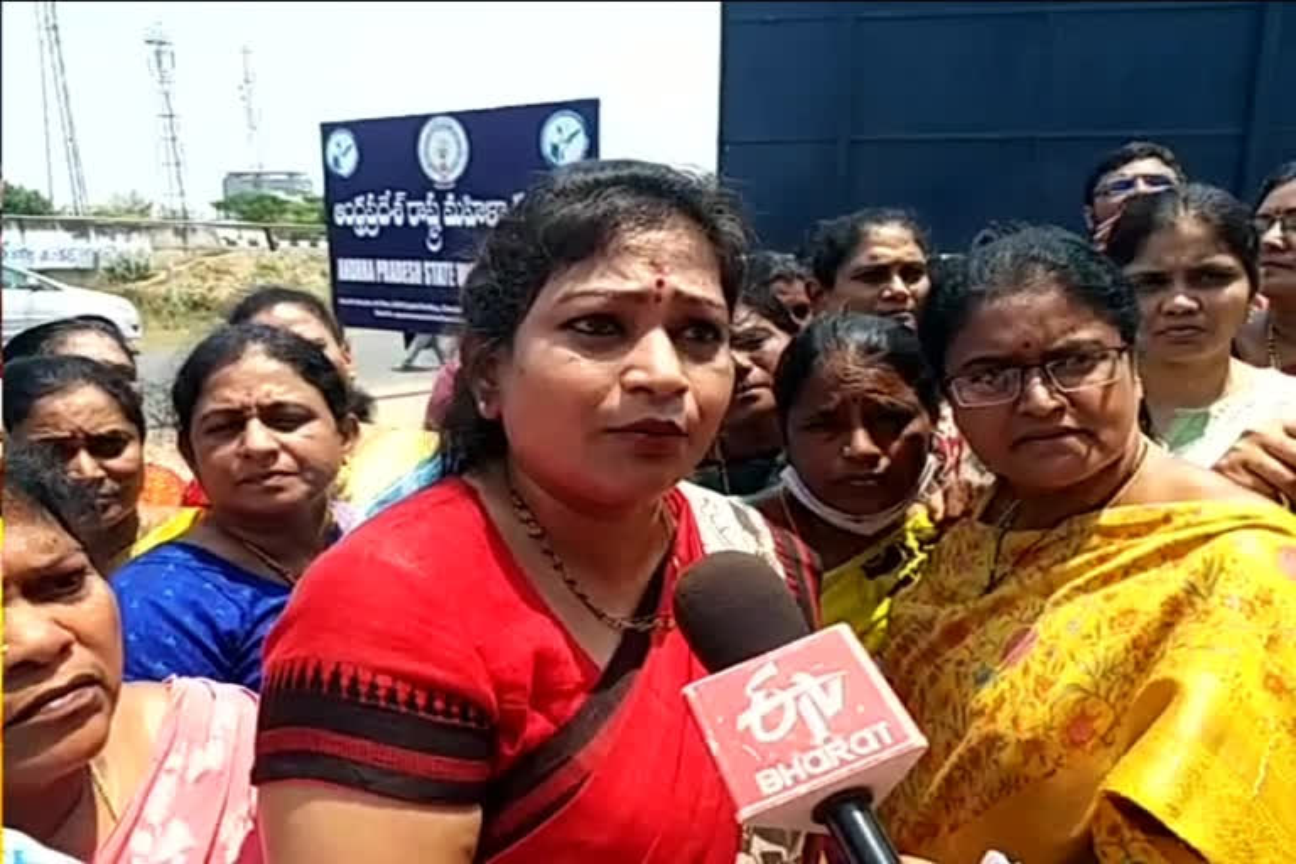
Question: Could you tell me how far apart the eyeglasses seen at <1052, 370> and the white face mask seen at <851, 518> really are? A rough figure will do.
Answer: 0.3m

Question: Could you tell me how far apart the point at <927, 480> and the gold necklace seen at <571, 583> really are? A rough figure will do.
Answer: 0.6m

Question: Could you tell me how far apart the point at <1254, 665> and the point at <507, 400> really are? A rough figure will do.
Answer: 0.5m

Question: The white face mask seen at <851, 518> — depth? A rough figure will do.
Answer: 1.7m

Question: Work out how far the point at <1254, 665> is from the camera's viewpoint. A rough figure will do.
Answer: 1.3m

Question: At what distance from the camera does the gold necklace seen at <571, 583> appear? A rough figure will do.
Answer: 1.3m

